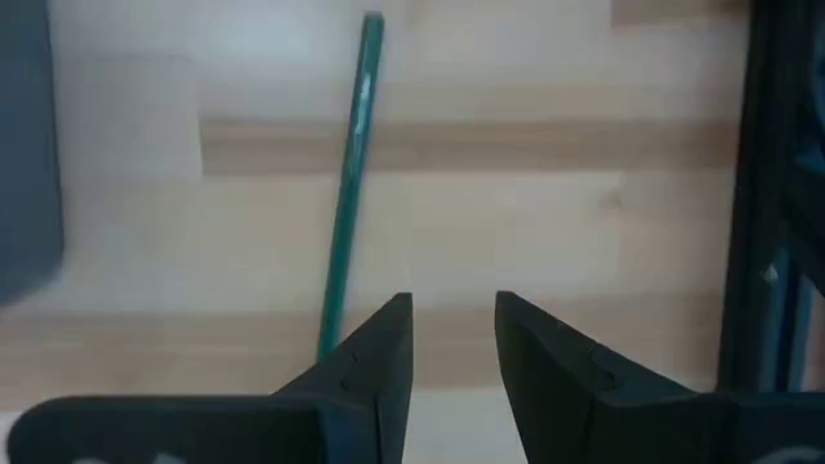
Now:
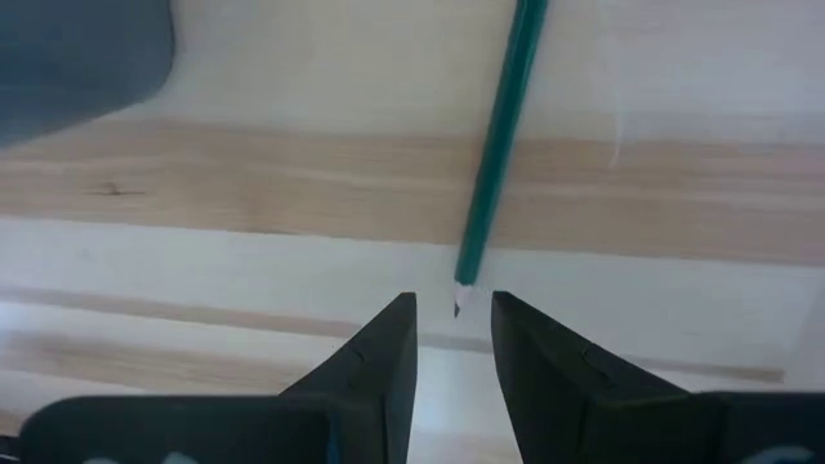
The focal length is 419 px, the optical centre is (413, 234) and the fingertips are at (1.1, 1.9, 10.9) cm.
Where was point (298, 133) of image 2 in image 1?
[172, 315]
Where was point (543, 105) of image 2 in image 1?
[359, 287]
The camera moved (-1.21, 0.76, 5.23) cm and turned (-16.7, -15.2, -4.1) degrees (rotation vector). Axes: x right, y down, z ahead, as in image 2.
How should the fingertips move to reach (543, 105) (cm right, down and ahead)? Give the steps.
Same point in image 1: (359, 287)
Lens distortion: small
Corrected for the turn = (359, 287) rotated by (16.7, 15.2, 4.1) degrees = (472, 163)
Parallax in x = 472 − 543 = -71 px
Pixels from centre = 472 − 413 = 59 px
Depth = (focal length × move right − pixels from centre × move ahead) / parallax = (419 × (-1.21) − 59 × 5.23) / (-71) = (-506.99 − 308.57) / (-71) = -815.56 / (-71) = 11.5 cm
Right of the camera = (x − centre x) × depth / focal length = (543 − 413) × 11.5 / 419 = 3.6 cm
Down from the camera = (y − centre y) × depth / focal length = (105 − 234) × 11.5 / 419 = -3.5 cm
From the fingertips = (right, down, depth) − fingertips = (3.6, -3.5, 11.5) − (1.1, 1.9, 10.9) = (2.5, -5.4, 0.6) cm
Between the fingers? no
